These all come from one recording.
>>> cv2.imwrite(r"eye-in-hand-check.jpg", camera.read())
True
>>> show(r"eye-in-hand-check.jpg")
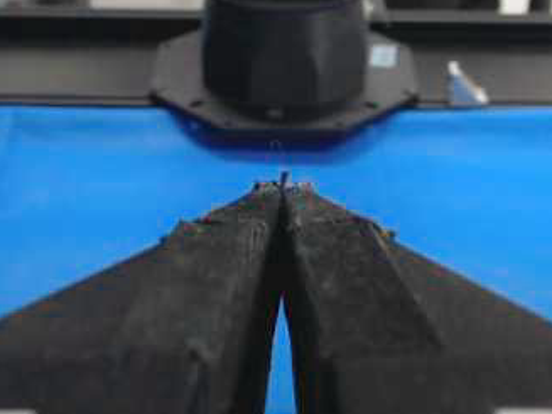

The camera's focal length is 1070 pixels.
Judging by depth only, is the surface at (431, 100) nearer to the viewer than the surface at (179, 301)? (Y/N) N
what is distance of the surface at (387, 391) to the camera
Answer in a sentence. In this image, the depth of the surface at (387, 391) is roughly 76 mm.
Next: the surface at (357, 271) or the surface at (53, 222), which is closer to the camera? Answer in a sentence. Measured from the camera, the closer of the surface at (357, 271) and the surface at (53, 222) is the surface at (357, 271).
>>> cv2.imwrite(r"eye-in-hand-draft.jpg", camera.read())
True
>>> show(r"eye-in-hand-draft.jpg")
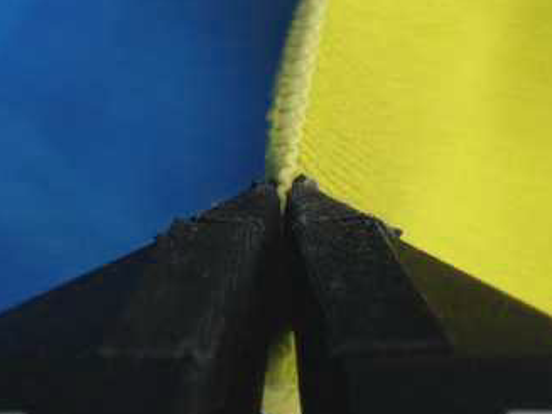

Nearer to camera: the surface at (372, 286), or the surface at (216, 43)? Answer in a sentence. Of the two, the surface at (372, 286) and the surface at (216, 43), the one nearest the camera is the surface at (372, 286).
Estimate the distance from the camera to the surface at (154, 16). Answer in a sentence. From the lens, the surface at (154, 16) is about 229 mm away.
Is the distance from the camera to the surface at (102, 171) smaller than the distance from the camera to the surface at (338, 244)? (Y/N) N
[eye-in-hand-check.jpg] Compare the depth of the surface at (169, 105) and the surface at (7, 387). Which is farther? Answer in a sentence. Of the two, the surface at (169, 105) and the surface at (7, 387), the farther is the surface at (169, 105).
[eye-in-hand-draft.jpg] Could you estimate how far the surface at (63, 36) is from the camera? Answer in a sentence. From where the picture was taken, the surface at (63, 36) is about 228 mm away.
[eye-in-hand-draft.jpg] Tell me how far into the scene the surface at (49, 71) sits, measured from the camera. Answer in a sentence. Along the camera's viewing axis, the surface at (49, 71) is 226 mm out.
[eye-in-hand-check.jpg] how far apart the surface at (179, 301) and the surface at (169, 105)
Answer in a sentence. A straight line from the surface at (179, 301) to the surface at (169, 105) would be 715 mm long.
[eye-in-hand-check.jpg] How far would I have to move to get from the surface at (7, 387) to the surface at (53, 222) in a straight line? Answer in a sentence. Between the surface at (7, 387) and the surface at (53, 222), the distance is 632 mm.
